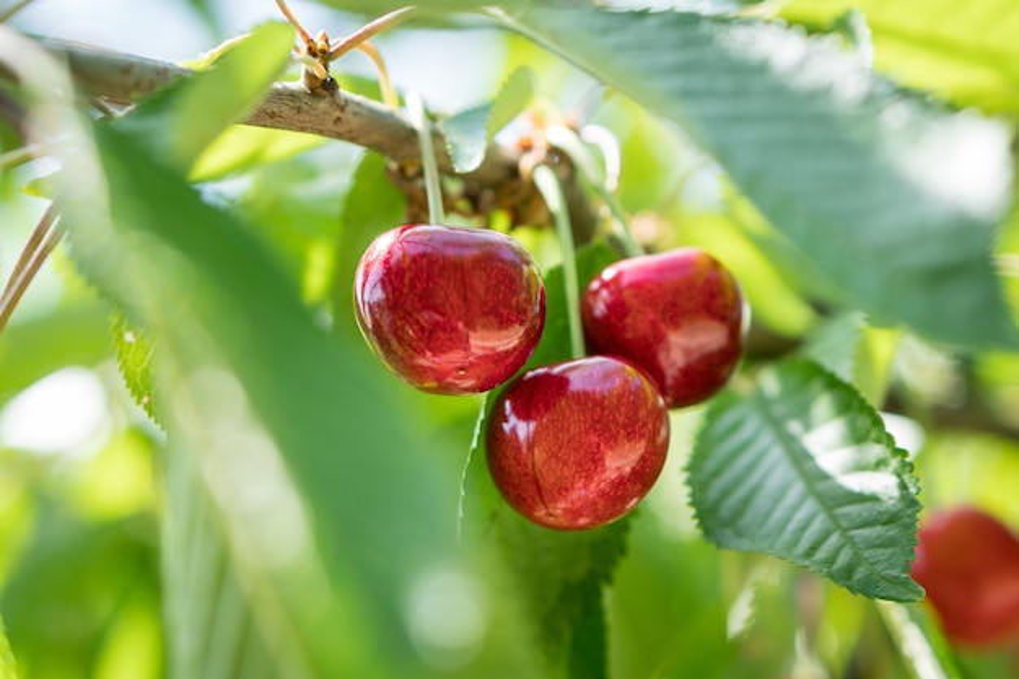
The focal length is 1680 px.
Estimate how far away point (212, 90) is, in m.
0.18
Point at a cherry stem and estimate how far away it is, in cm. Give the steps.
Location: (567, 248)
Opposite edges: (546, 165), (581, 357)
Apparent span = √((581 − 546)² + (357 − 165)²) = 195 px
Real span ≈ 3.0 cm
Depth = focal length × real span ÷ apparent span = 1680 × 3.0 ÷ 195 = 25.8 cm
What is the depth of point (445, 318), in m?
0.21
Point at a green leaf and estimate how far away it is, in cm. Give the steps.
Location: (546, 551)
Opposite edges: (546, 274), (562, 671)
Apparent span = √((562 − 546)² + (671 − 274)²) = 397 px
Real span ≈ 5.7 cm
Depth = focal length × real span ÷ apparent span = 1680 × 5.7 ÷ 397 = 24.1 cm
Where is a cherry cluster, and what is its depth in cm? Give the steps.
Location: (564, 404)
Opposite edges: (355, 290), (700, 401)
Apparent span = √((700 − 355)² + (401 − 290)²) = 362 px
Real span ≈ 4.7 cm
Depth = focal length × real span ÷ apparent span = 1680 × 4.7 ÷ 362 = 21.8 cm
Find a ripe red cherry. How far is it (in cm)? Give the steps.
Location: (450, 306)
Opposite edges: (355, 279), (541, 331)
Apparent span = √((541 − 355)² + (331 − 279)²) = 193 px
Real span ≈ 2.4 cm
Depth = focal length × real span ÷ apparent span = 1680 × 2.4 ÷ 193 = 20.9 cm
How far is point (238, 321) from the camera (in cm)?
15.5
